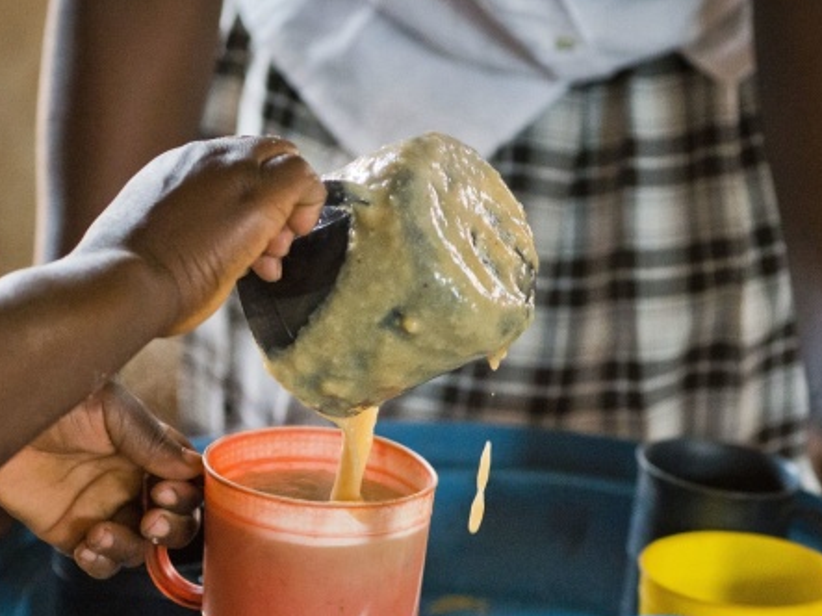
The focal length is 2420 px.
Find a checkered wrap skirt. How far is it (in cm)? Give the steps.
Location: (603, 271)
Edge pixels: (186, 344), (782, 271)
Span in pixels = √((782 - 186)² + (344 - 271)²) = 600 px
Real span ≈ 37.1 cm
Distance = focal length × real span / span in pixels = 2420 × 37.1 / 600 = 149.6 cm
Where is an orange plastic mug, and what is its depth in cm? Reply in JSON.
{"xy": [307, 561], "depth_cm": 98.2}
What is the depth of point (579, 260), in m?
1.492
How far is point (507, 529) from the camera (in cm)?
135.2
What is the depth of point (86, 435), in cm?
109.2
